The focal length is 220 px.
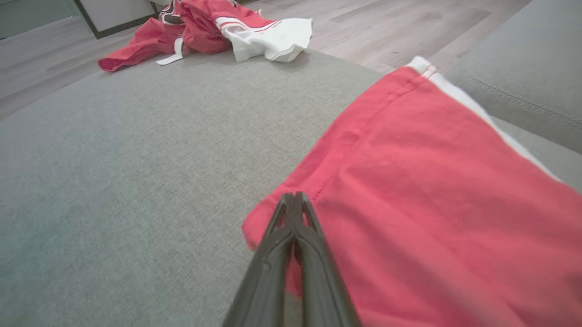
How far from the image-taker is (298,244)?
0.075 m

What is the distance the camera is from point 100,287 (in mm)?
133

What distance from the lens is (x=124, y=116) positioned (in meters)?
0.241

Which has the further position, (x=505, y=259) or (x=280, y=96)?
(x=280, y=96)

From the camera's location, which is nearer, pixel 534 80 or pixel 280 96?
pixel 280 96

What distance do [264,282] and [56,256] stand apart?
0.603 ft

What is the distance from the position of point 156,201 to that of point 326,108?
16.9 centimetres

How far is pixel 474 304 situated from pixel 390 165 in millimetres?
56

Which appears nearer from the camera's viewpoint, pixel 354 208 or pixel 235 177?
pixel 354 208

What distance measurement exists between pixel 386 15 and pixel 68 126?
6.007ft

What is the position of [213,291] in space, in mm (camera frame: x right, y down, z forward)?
(-43, 61, 123)

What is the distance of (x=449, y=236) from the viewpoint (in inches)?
3.26

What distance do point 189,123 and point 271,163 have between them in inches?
4.12

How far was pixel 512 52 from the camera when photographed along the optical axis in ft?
1.135

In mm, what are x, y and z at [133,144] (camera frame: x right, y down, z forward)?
(-149, -35, 209)

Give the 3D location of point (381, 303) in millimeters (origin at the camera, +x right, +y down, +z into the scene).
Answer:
(30, 41, 74)

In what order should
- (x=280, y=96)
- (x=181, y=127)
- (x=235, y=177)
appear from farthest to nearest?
(x=280, y=96) → (x=181, y=127) → (x=235, y=177)

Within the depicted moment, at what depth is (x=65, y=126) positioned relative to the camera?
24.8 centimetres

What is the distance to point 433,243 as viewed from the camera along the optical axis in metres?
0.077

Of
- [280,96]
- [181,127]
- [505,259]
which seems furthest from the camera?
[280,96]

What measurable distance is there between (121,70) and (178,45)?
0.319 ft

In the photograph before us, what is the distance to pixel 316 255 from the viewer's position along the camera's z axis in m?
0.069

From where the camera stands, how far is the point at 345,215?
0.091 metres
